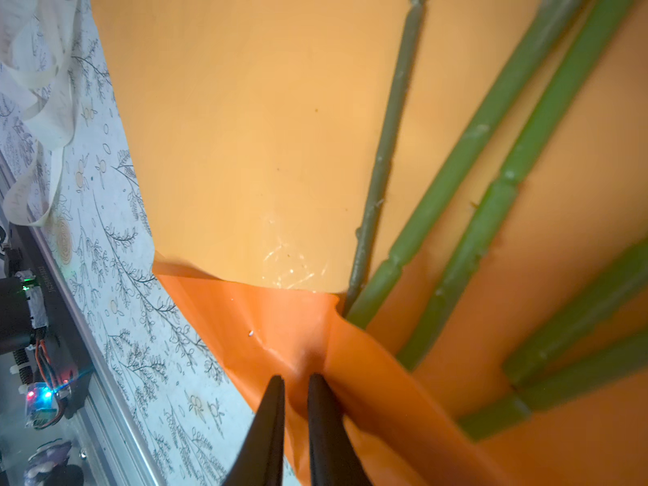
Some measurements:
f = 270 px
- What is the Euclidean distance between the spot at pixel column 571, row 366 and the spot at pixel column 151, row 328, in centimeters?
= 18.2
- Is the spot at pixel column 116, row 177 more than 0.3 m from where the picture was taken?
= no
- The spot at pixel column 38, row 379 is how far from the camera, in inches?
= 8.8
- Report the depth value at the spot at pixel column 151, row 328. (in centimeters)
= 15.4
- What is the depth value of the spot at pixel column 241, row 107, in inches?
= 3.8
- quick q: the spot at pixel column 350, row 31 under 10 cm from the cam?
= yes
